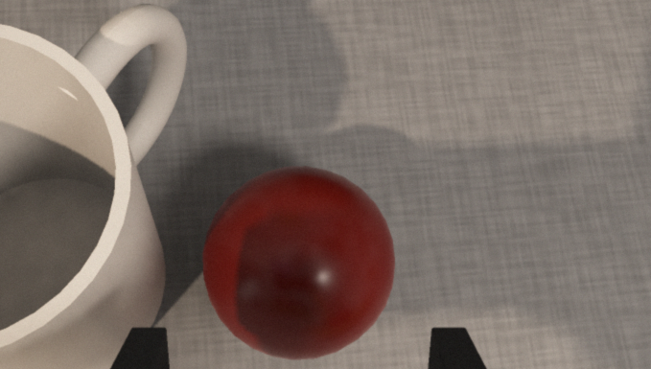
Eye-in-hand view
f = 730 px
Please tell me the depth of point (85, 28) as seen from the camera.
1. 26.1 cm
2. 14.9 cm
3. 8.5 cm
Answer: 1
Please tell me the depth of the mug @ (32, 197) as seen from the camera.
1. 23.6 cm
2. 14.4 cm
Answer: 1
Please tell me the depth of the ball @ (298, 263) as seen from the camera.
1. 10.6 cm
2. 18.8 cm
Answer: 2
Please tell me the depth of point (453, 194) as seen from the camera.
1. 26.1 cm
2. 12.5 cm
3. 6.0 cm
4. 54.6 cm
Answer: 1
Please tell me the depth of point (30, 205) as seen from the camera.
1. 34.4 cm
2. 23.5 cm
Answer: 2
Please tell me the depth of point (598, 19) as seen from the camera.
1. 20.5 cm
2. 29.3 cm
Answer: 2
